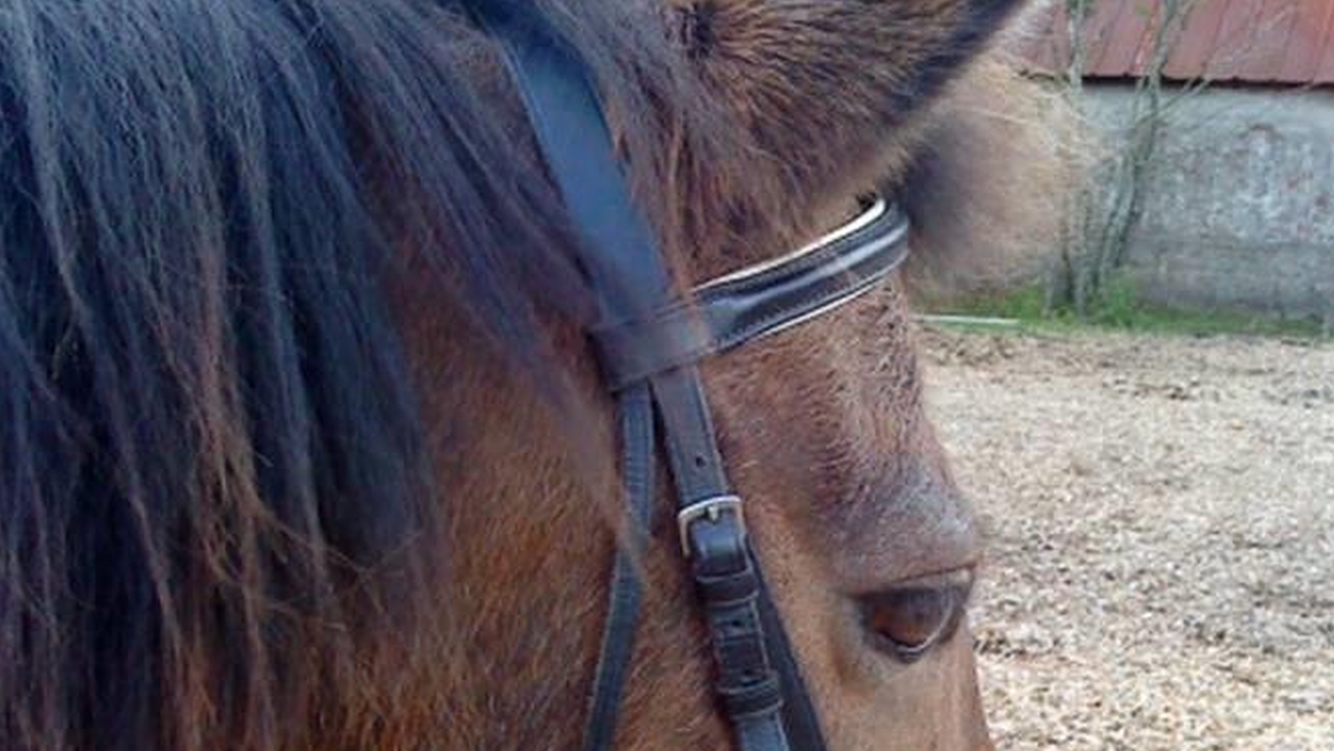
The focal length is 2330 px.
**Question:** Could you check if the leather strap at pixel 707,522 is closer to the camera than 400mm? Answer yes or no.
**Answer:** no

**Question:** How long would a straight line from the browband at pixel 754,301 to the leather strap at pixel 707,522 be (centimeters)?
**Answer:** 8.9cm

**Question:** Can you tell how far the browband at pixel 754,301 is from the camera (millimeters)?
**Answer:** 891mm

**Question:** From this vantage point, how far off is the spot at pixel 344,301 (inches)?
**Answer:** 32.9in

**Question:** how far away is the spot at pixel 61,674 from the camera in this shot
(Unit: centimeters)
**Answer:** 82.4cm

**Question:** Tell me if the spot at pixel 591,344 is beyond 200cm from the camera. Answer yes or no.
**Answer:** no

